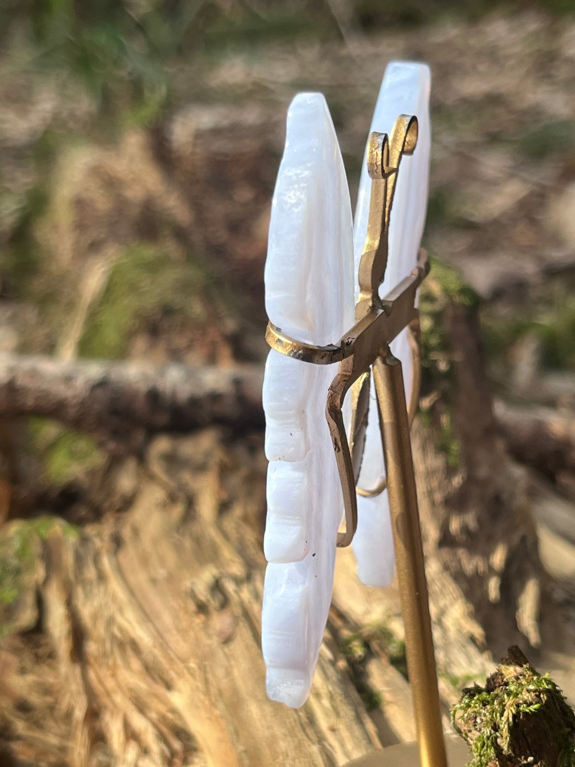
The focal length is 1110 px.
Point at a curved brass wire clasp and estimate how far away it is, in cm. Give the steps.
Pixel: (369, 320)
Opposite edges: (339, 544), (400, 114)
Size in the image = √((400 − 339)² + (544 − 114)²) = 434 px
True size ≈ 6.5 cm
Depth = focal length × true size / size in the image = 1110 × 6.5 / 434 = 16.6 cm
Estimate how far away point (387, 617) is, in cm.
24.8
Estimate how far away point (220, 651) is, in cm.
24.1
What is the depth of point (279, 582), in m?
0.17
